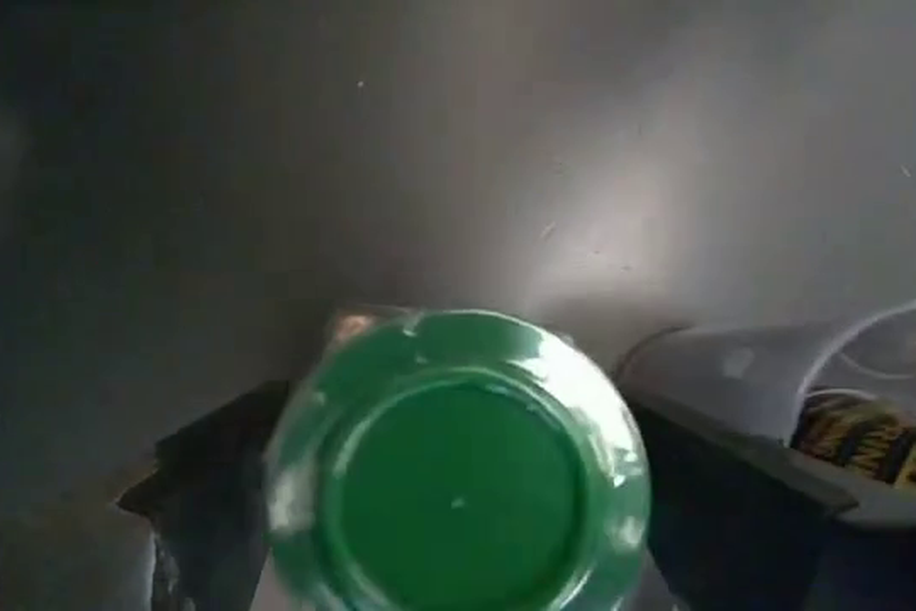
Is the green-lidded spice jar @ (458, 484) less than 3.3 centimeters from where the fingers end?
No
